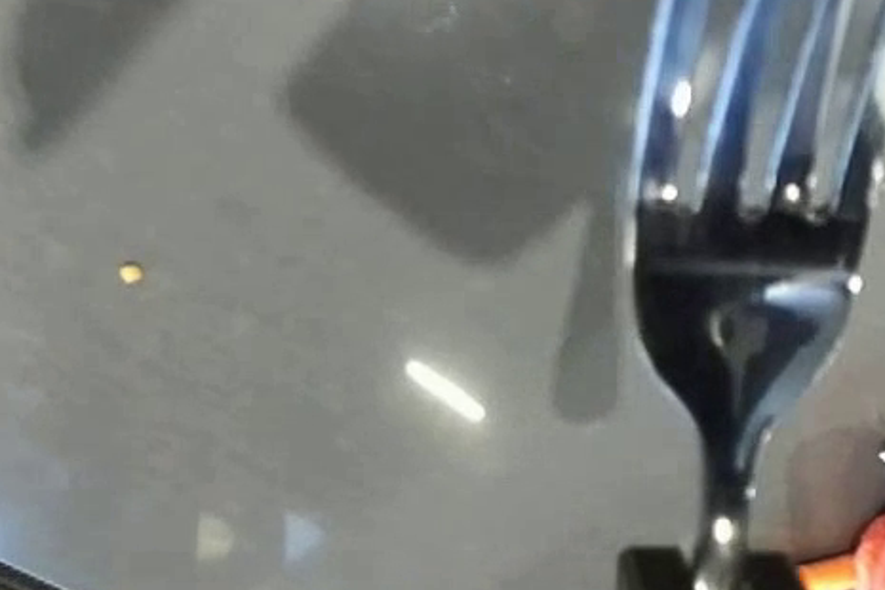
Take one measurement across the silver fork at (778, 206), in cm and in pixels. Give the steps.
True size ≈ 2.6 cm
Edges: (631, 170), (864, 227)
Apparent size = √((864 - 631)² + (227 - 170)²) = 240 px
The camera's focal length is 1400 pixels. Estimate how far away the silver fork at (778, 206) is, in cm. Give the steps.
Distance from the camera = focal length × true size / apparent size = 1400 × 2.6 / 240 = 15.2 cm
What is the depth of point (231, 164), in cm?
40.9
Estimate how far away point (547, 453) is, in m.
0.508
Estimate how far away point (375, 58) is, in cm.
38.9
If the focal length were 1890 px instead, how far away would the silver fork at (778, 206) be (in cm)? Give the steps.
Distance from the camera = focal length × true size / apparent size = 1890 × 2.6 / 240 = 20.5 cm
